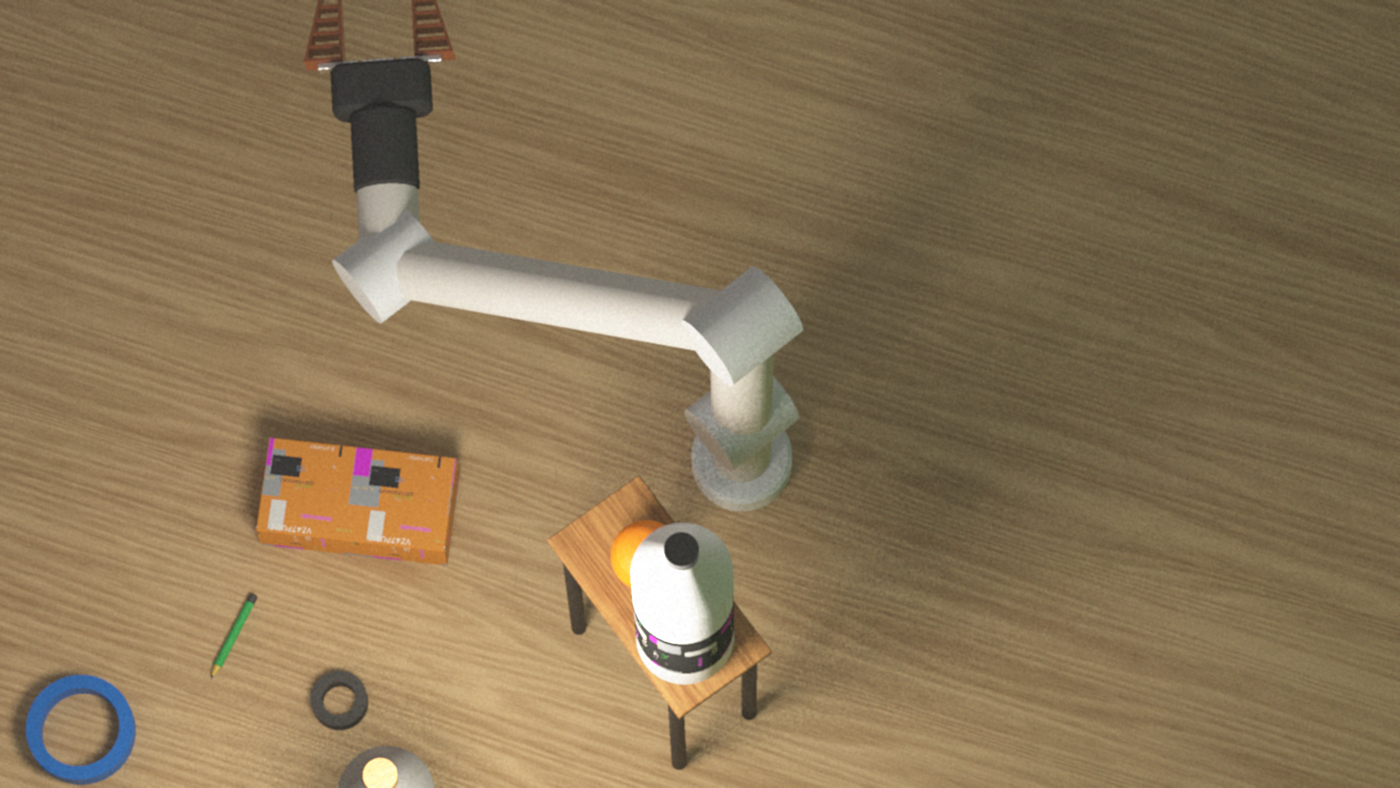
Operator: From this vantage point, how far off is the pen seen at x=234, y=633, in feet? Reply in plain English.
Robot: Along the camera's viewing axis, the pen seen at x=234, y=633 is 16.3 ft out.
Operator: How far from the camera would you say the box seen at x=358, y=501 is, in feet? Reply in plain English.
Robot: The distance between the lens and the box seen at x=358, y=501 is 16.3 ft.
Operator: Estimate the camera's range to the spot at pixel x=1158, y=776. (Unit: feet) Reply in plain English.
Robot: The z-distance from the camera to the spot at pixel x=1158, y=776 is 16.2 ft.
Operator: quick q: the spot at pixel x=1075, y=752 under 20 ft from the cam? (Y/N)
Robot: Y
